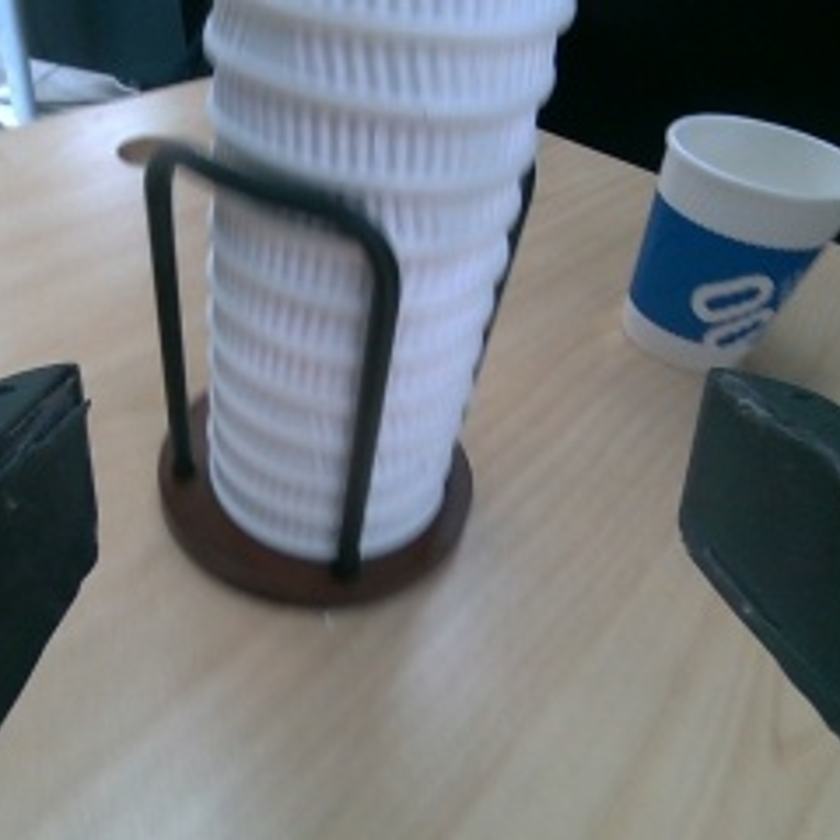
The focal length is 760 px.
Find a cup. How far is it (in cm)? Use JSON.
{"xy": [733, 246], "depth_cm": 29.6}
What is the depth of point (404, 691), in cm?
21.5
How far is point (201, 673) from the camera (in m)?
0.212
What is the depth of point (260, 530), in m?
0.232
